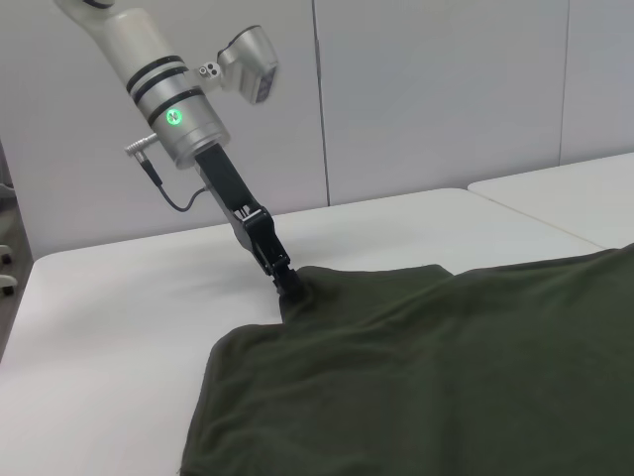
<question>What's the distance to the shirt at x=446, y=367 from the camera position? Answer in a sentence.</question>
<answer>The camera sees the shirt at x=446, y=367 at a depth of 439 mm.</answer>
<question>Tell me the distance from the viewpoint to the spot at x=448, y=267. Answer in a sentence.</question>
<answer>The camera's distance to the spot at x=448, y=267 comes out to 631 mm.</answer>
<question>Now find how far the shirt at x=446, y=367 is from the spot at x=122, y=44. Answer in a sentence.</question>
<answer>The actual distance between the spot at x=122, y=44 and the shirt at x=446, y=367 is close to 372 mm.</answer>
<question>From where the camera stands, is the spot at x=478, y=267 or the spot at x=187, y=439 closer? Answer in a sentence.</question>
<answer>Out of the spot at x=478, y=267 and the spot at x=187, y=439, closest to the camera is the spot at x=187, y=439.</answer>
<question>Roughly how far is the spot at x=187, y=439 from the spot at x=119, y=408 in the actual scene? Answer in a sentence.</question>
<answer>The direct distance between the spot at x=187, y=439 and the spot at x=119, y=408 works out to 80 mm.</answer>
<question>Out of the spot at x=239, y=291 and the spot at x=122, y=44, which one is the farther away? Answer in a sentence.</question>
<answer>From the camera's viewpoint, the farther of the spot at x=239, y=291 and the spot at x=122, y=44 is the spot at x=239, y=291.</answer>
<question>What is the distance between the camera and the spot at x=473, y=169? Answer in a sentence.</question>
<answer>The picture puts the spot at x=473, y=169 at a depth of 935 mm.</answer>
<question>What is the distance between the spot at x=239, y=291 and the spot at x=448, y=267, measured point to point? Answer in a sentence.</question>
<answer>The spot at x=239, y=291 and the spot at x=448, y=267 are 220 mm apart.</answer>
